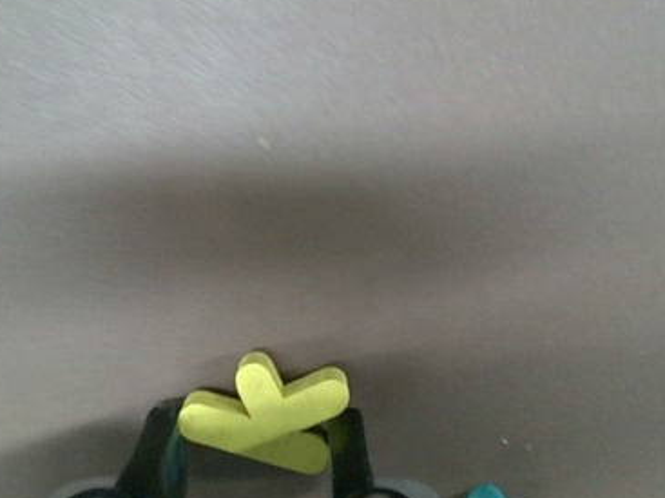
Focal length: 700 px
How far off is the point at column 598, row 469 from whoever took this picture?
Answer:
18.1 cm
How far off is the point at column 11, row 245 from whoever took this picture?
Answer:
15.1 cm
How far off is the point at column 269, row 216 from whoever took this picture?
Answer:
15.7 cm
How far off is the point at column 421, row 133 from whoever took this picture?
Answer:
15.9 cm
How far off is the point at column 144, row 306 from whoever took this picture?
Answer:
15.7 cm
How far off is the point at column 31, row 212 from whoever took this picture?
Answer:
15.0 cm
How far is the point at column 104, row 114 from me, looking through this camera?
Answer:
14.8 cm
